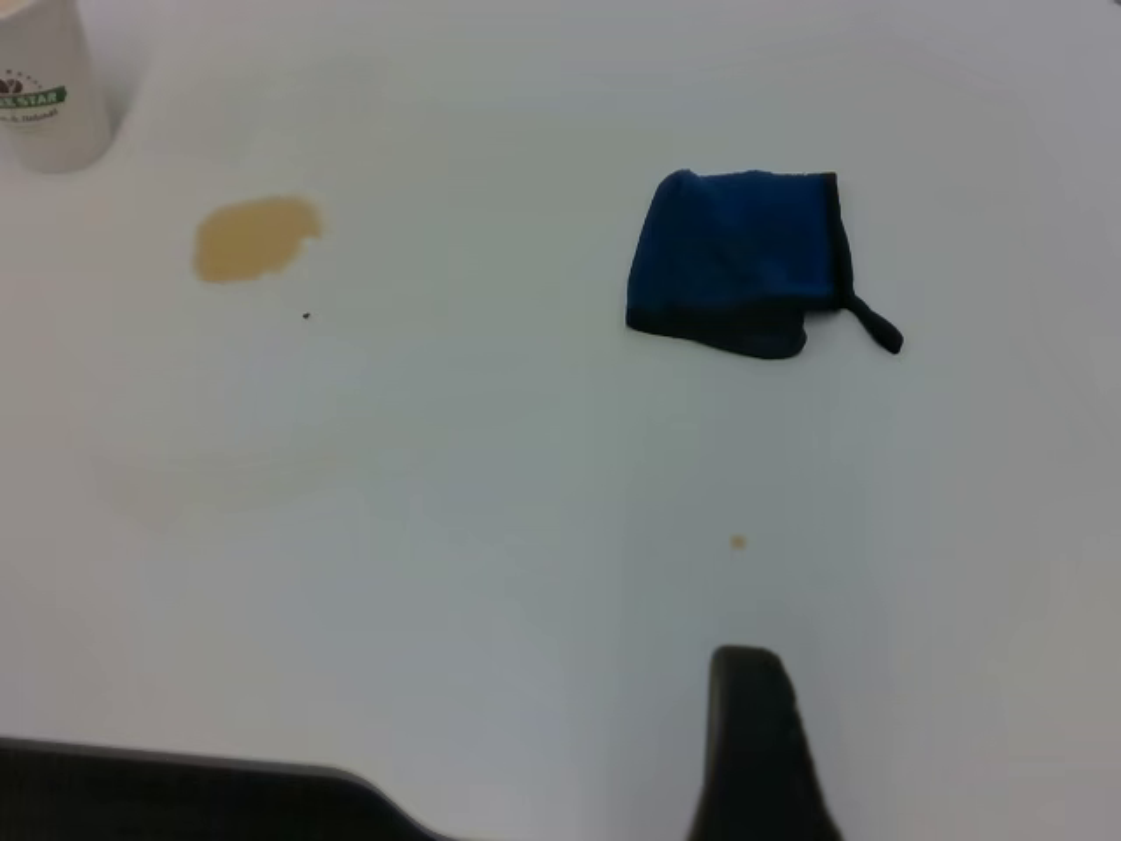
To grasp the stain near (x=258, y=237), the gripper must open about 73 mm.
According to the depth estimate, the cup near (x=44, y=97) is 602 mm from the camera.
